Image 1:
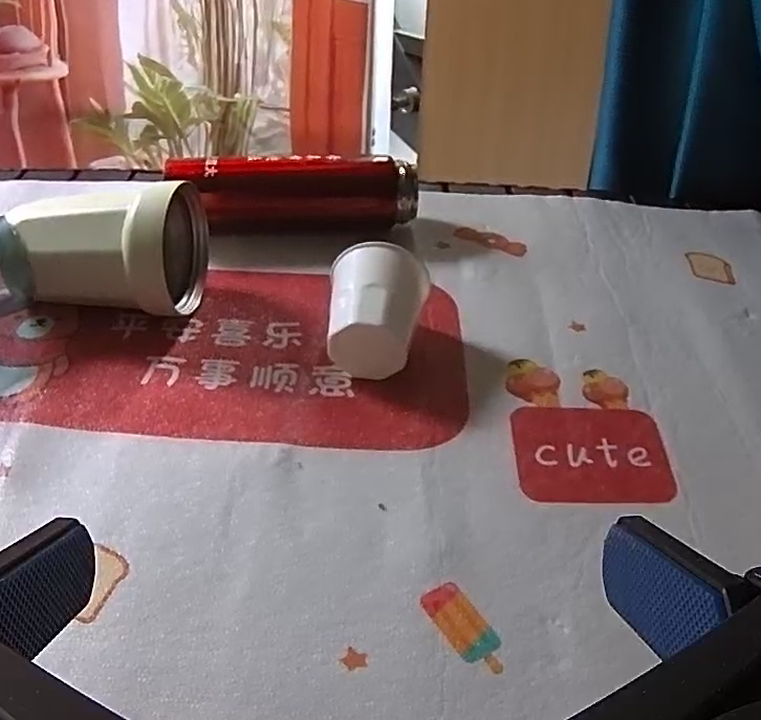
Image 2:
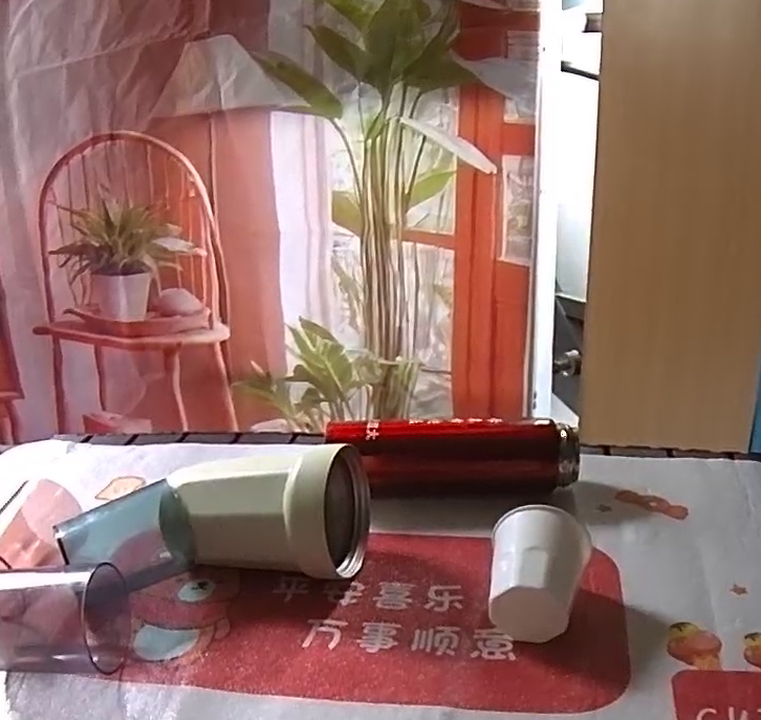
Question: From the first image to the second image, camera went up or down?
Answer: up

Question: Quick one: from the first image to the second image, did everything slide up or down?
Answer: down

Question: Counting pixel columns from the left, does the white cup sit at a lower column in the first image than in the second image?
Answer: yes

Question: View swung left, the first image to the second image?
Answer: yes

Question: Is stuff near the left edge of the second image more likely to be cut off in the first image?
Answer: yes

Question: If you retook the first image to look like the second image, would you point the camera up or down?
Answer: up

